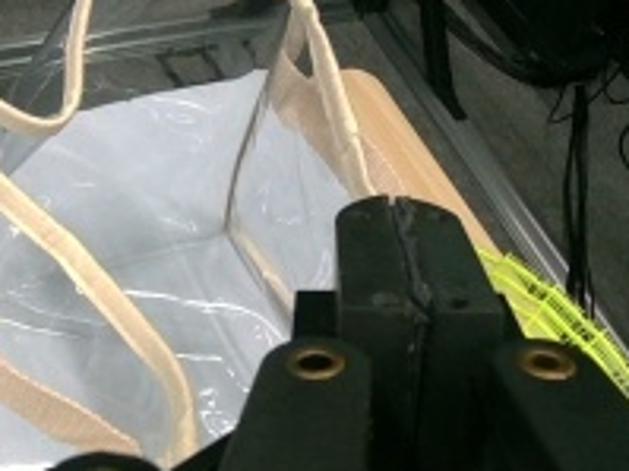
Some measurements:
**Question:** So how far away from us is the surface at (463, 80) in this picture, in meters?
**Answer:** 1.563

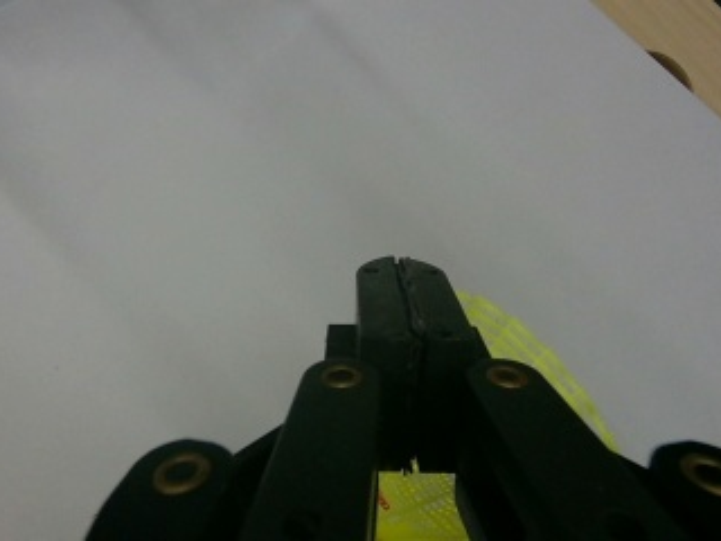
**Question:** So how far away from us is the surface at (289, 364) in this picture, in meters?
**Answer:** 0.215

